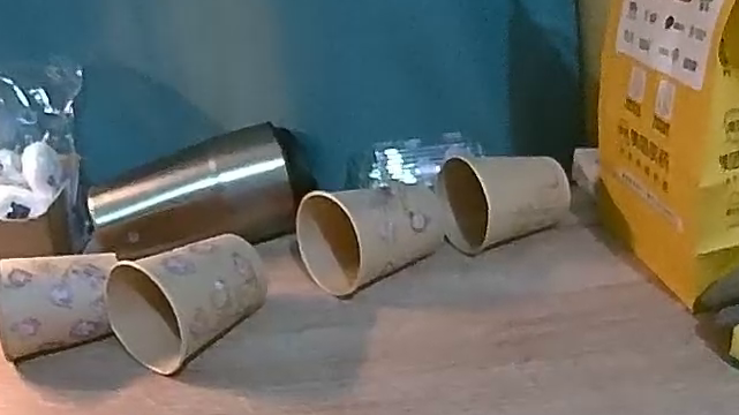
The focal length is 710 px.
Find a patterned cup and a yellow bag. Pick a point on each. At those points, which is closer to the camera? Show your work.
Patterned cup: pixel (50, 302), depth ≈ 41.5 cm
Yellow bag: pixel (693, 100), depth ≈ 35.1 cm
Comparison: 35.1 < 41.5
Closer to the camera: yellow bag
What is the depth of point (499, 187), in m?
0.468
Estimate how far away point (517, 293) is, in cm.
44.7
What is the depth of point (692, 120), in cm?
35.5
